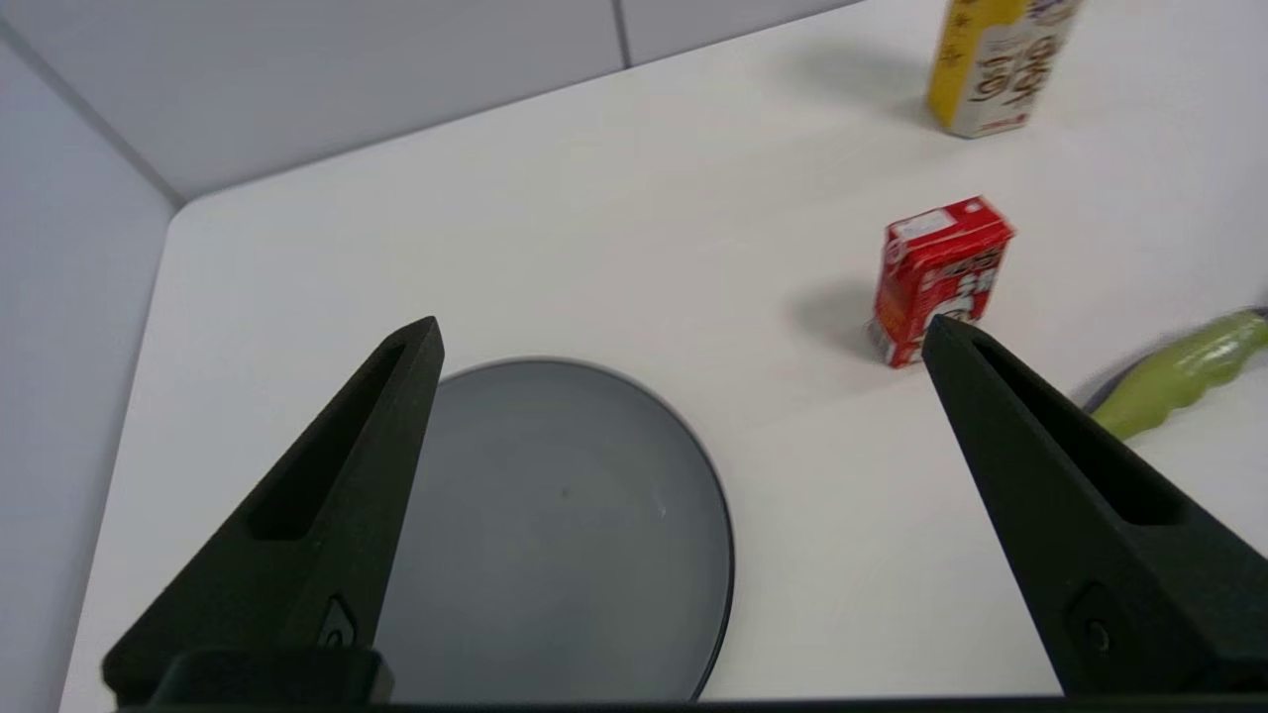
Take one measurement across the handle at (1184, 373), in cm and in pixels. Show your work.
Real size ≈ 2.9 cm
Edges: (1166, 344), (1200, 398)
Apparent size = √((1200 − 1166)² + (398 − 344)²) = 64 px
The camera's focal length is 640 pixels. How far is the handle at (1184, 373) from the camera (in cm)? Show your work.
Distance = focal length × real size / apparent size = 640 × 2.9 / 64 = 29.0 cm
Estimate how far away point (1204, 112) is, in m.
0.425
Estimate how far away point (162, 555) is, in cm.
36.0
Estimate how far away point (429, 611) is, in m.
0.313
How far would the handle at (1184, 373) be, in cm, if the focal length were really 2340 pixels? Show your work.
Distance = focal length × real size / apparent size = 2340 × 2.9 / 64 = 106.0 cm
